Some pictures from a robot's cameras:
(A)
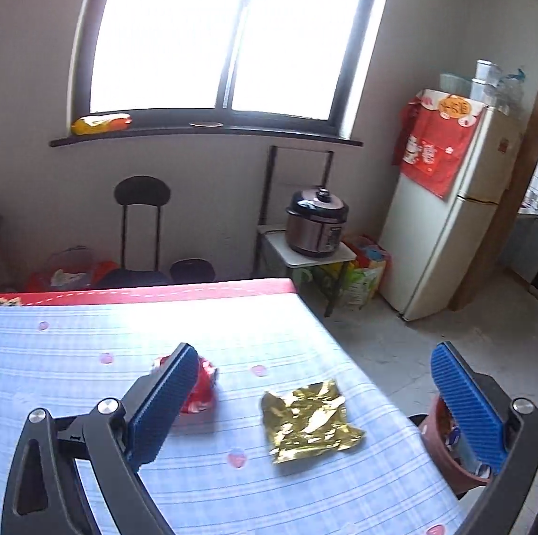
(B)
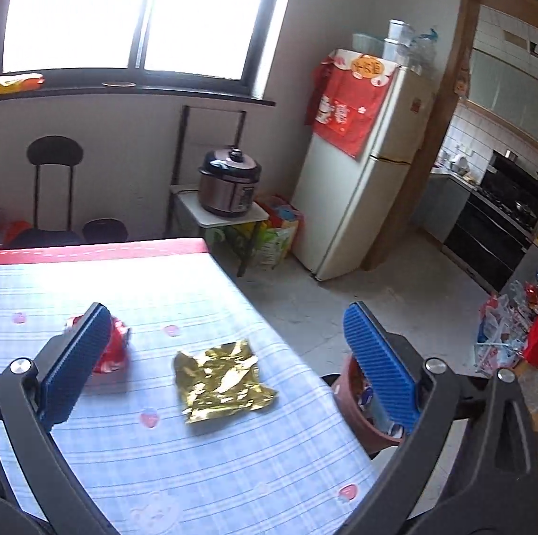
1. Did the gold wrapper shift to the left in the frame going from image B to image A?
no
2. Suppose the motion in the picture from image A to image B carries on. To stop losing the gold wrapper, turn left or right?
left
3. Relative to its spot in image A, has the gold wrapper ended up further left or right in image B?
left
